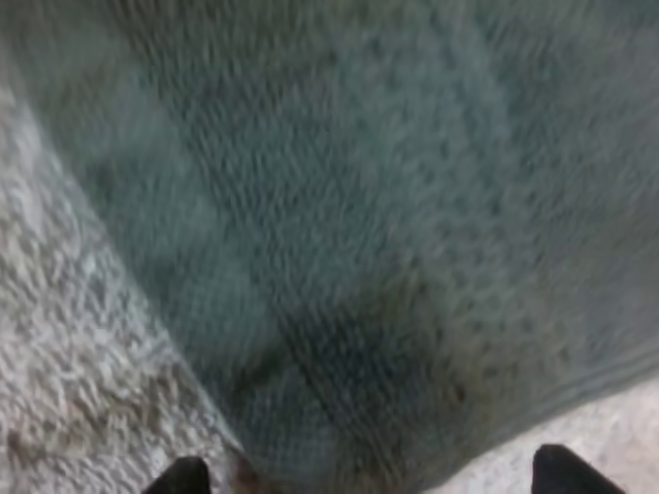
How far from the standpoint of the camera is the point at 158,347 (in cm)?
12.5

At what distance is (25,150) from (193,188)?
0.092ft

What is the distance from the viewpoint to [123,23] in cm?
10.5

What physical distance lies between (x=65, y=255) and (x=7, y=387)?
0.090 feet

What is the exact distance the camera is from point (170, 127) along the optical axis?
11.2cm

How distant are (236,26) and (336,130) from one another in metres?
0.025

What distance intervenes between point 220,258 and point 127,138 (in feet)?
0.087

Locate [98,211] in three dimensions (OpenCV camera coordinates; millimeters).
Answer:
(-44, -8, 112)

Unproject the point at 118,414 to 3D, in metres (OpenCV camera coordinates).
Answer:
(-0.045, 0.031, 0.126)

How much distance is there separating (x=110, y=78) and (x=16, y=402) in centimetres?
6.3

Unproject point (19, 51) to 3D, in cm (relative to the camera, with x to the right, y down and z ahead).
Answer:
(-5.2, -3.3, 10.1)

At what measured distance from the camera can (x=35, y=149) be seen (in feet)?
0.347

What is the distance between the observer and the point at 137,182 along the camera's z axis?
4.46 inches

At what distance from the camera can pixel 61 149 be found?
107 millimetres

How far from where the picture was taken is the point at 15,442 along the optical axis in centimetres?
12.1

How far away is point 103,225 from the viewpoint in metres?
0.114

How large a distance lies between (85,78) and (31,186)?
0.067ft

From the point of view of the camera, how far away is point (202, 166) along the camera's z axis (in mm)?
117
